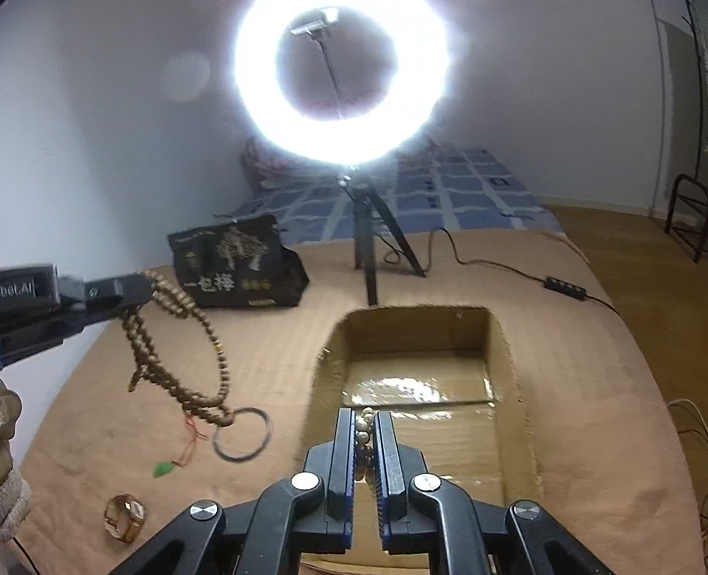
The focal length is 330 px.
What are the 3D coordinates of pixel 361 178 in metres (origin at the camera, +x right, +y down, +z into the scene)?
(0.010, -0.150, 0.427)

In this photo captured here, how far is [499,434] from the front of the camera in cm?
25.5

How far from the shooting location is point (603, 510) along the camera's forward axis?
16.9cm

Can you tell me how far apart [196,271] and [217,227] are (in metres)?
0.102

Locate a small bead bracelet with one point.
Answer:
(365,431)

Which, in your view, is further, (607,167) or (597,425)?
(607,167)

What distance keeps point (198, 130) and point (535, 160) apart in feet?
5.122

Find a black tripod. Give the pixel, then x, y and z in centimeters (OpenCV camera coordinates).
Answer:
(366, 240), at (1.7, -6.5, 44.8)

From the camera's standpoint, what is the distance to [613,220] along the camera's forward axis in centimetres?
136.0

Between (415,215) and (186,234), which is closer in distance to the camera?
(186,234)

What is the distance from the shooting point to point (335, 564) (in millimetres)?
185

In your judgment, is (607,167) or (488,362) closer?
(488,362)

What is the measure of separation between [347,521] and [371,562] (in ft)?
0.659

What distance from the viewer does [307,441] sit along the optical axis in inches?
9.40

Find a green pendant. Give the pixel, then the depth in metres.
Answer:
(165, 468), 0.284 metres

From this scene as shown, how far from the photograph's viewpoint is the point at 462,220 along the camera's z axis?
701 millimetres

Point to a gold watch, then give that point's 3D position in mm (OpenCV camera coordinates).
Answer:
(125, 518), at (-264, 247, 227)

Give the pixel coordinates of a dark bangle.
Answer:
(242, 434)

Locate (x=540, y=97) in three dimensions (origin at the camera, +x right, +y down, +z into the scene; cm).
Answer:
(91.6, -100.1, 123.5)

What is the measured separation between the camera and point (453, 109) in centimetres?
138.4

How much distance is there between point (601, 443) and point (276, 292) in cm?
47.4

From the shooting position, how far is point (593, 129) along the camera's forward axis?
1.239m

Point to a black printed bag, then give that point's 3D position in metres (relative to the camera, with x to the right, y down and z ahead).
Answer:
(236, 270), at (-0.187, -0.031, 0.499)
